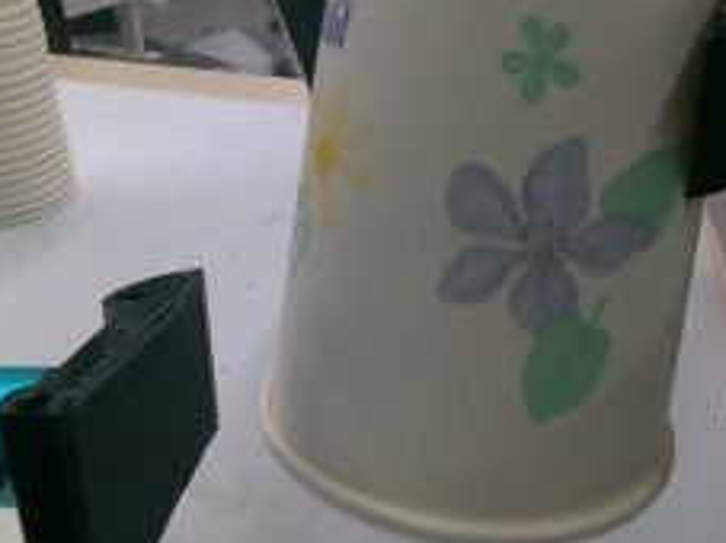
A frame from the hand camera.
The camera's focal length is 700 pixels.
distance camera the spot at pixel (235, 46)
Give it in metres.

2.778 metres.

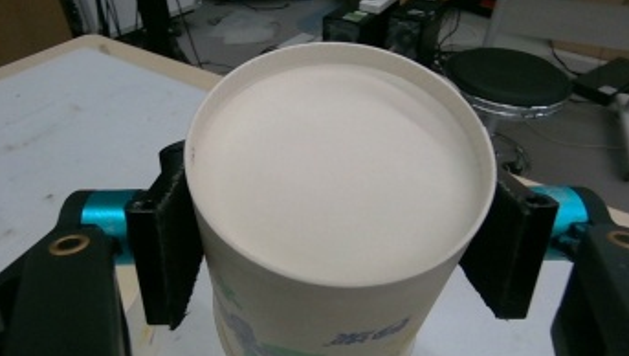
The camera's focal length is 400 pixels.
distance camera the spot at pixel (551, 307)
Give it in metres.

0.315 metres.

